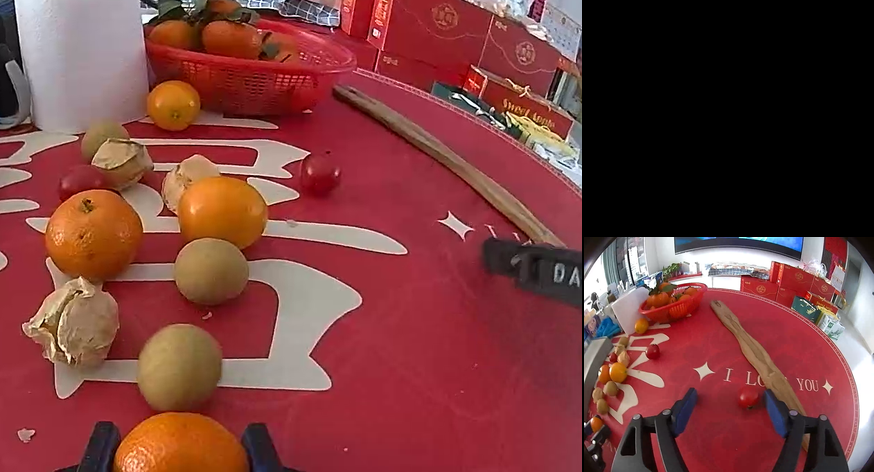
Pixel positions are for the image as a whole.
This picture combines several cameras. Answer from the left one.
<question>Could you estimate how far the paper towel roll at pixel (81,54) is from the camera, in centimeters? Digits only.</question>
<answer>21.8</answer>
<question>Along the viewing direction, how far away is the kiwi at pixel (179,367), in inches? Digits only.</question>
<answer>4.5</answer>
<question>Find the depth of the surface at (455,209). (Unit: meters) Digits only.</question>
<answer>0.269</answer>
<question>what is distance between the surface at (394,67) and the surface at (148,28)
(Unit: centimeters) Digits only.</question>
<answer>128.1</answer>
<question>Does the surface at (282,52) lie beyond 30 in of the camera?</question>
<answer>Nope.</answer>
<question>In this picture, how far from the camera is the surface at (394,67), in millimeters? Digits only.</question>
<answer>1390</answer>
